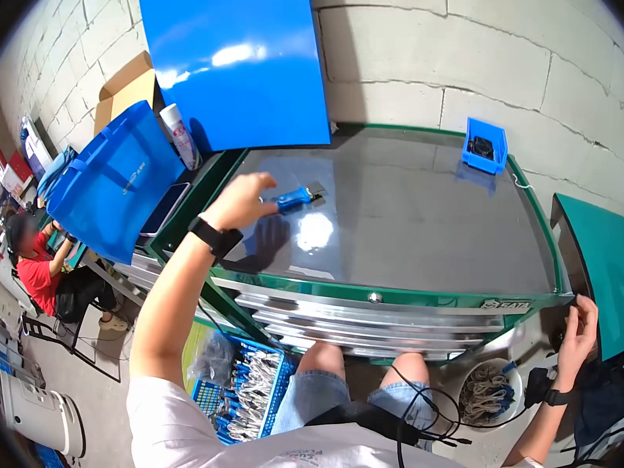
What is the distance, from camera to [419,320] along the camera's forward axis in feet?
1.340

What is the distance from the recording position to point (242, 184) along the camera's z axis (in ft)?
1.054

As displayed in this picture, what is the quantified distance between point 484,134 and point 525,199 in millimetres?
203

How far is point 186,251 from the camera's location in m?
0.266

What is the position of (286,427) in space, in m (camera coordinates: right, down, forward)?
(-0.066, 0.461, 0.433)

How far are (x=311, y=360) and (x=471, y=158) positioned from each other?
64.8 cm

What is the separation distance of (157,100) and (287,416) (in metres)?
0.910

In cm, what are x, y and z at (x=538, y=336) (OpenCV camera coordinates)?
(125.4, 57.3, 78.4)

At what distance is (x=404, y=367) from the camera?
53.2 cm

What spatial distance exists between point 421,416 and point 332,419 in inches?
9.68

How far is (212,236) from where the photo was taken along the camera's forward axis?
0.275 m

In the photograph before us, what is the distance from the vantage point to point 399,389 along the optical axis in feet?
1.593

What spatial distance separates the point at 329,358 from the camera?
23.22 inches

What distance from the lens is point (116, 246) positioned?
16.38 inches

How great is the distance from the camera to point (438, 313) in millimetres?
396

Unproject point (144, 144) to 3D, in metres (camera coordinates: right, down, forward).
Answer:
(-0.412, -0.219, 0.454)

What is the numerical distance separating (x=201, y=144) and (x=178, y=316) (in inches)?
21.76
